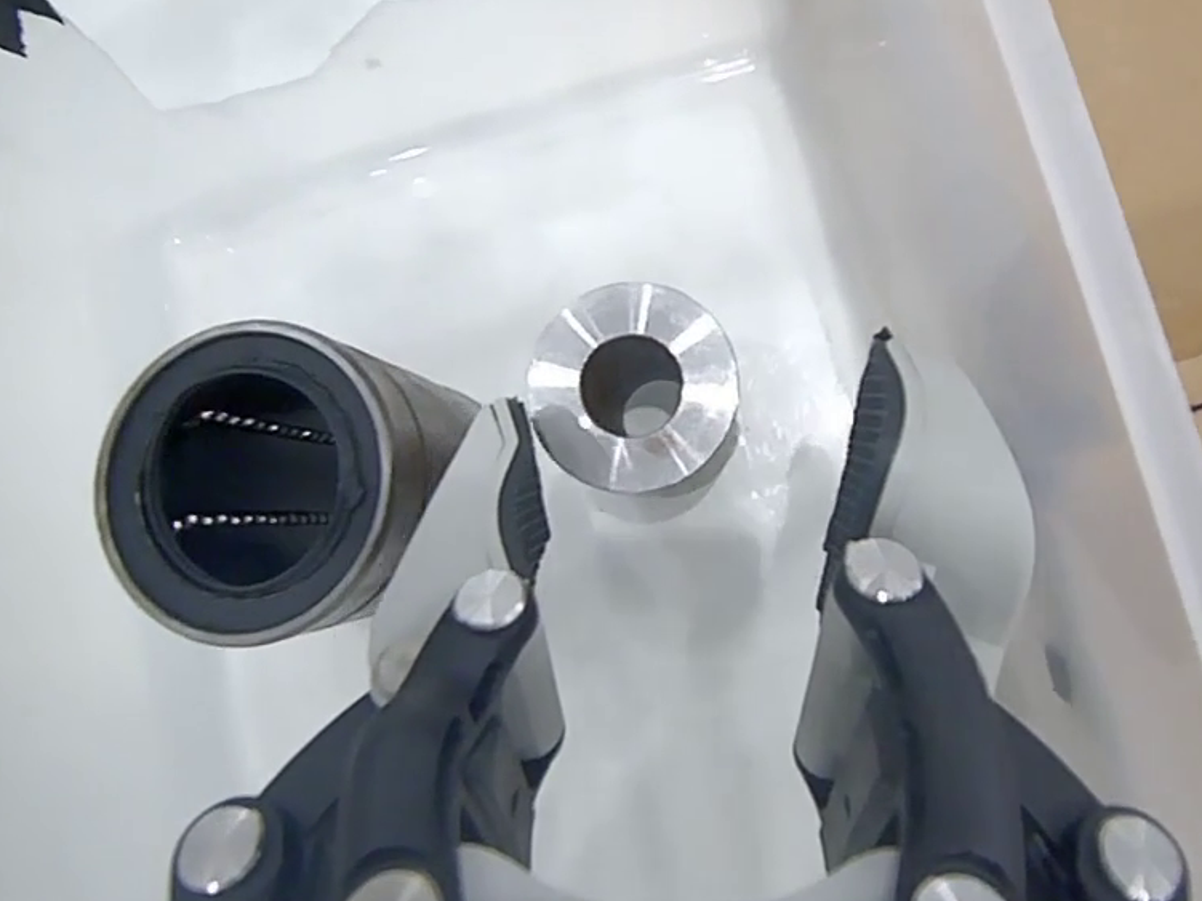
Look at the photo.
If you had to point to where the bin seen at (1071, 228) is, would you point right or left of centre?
right
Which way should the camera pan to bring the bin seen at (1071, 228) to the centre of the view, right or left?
right
